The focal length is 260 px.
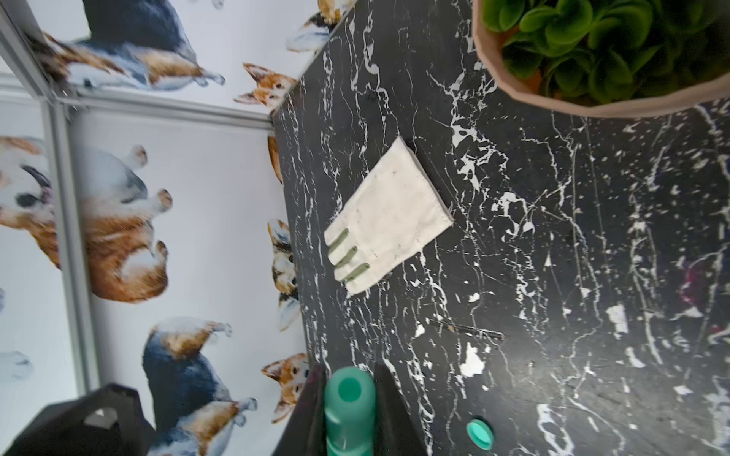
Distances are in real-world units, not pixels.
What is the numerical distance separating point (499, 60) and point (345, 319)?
449mm

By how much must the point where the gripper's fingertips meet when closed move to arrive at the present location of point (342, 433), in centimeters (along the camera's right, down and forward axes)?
(-0.4, 0.2, -2.4)

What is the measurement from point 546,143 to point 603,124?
0.036 m

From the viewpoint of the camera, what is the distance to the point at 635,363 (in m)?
0.188

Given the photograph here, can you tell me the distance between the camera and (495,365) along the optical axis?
0.894ft

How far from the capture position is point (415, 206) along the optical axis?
0.327 m

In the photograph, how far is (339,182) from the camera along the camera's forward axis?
0.467 metres

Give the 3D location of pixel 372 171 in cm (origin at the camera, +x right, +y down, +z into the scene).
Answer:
(2.7, -8.2, 37.8)

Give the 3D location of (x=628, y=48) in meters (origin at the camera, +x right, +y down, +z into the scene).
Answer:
(0.120, -0.075, 0.112)

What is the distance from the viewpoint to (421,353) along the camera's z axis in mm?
352

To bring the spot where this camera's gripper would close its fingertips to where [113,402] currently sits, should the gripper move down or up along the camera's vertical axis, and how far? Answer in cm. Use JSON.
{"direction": "down", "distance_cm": 3.2}

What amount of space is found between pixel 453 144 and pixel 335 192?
245 millimetres

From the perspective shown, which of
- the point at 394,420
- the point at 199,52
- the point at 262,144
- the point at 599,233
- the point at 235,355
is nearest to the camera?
the point at 394,420

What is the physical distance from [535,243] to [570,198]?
4.4 centimetres

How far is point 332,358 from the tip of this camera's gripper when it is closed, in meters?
0.506

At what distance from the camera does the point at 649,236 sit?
17.7 cm

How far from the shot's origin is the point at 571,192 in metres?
0.208

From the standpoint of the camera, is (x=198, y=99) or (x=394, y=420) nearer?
(x=394, y=420)

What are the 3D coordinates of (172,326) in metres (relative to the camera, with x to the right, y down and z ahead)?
(-0.402, 0.198, 0.565)

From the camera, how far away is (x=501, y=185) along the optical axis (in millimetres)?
250

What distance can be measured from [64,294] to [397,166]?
633mm

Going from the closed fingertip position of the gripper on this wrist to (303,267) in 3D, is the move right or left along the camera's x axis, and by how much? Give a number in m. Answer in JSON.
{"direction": "left", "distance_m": 0.126}

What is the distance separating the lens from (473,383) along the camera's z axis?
29.6 cm

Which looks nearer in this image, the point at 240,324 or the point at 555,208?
the point at 555,208

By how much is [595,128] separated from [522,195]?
0.216 feet

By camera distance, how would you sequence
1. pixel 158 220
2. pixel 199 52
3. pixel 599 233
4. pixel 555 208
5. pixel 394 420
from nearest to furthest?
pixel 394 420 → pixel 599 233 → pixel 555 208 → pixel 199 52 → pixel 158 220

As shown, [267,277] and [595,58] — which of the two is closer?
[595,58]
